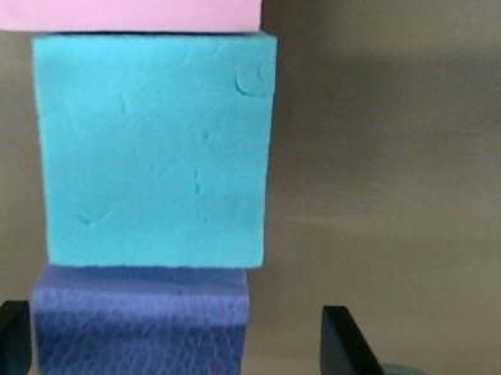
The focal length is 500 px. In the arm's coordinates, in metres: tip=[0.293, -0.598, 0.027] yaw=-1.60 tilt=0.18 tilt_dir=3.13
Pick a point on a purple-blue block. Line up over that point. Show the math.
Purple-blue block: pixel (140, 345)
Going straight down, the gripper lands at: (176, 330)
Gap right in the picture ~ -0.008 m
Gap up in the picture ~ 0.012 m (measured parallel to the ground, though from here the point appears below the landing spot)
Picture right, in the arm's axes = (cos(yaw), sin(yaw)) = (cos(-1.60), sin(-1.60)) = (-0.029, -1.000)
Picture up, in the arm's axes = (-sin(yaw), cos(yaw)) = (1.000, -0.029)
Move = gap right * picture right + gap up * picture up = -0.008 * (-0.029, -1.000) + 0.012 * (1.000, -0.029) = (0.012, 0.008) m
Goal = tip + move = (0.293, -0.598) + (0.012, 0.008) = (0.305, -0.590) m
Distance to move = sqrt(0.012**2 + 0.008**2) = 0.014 m
Lined up before the move (within 0.02 m)? 0.014 < 0.02, so yes
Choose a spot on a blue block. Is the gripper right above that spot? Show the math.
Blue block: pixel (157, 121)
Going straight down, the gripper lands at: (176, 330)
Gap right in the picture ~ -0.001 m
Gap up in the picture ~ 0.076 m
Picture right, in the arm's axes = (cos(yaw), sin(yaw)) = (cos(-1.60), sin(-1.60)) = (-0.029, -1.000)
Picture up, in the arm's axes = (-sin(yaw), cos(yaw)) = (1.000, -0.029)
Move = gap right * picture right + gap up * picture up = -0.001 * (-0.029, -1.000) + 0.076 * (1.000, -0.029) = (0.076, -0.001) m
Goal = tip + move = (0.293, -0.598) + (0.076, -0.001) = (0.369, -0.599) m
Distance to move = sqrt(0.076**2 + (-0.001)**2) = 0.076 m
Lined up (within 0.02 m)? 0.076 >= 0.02, so no
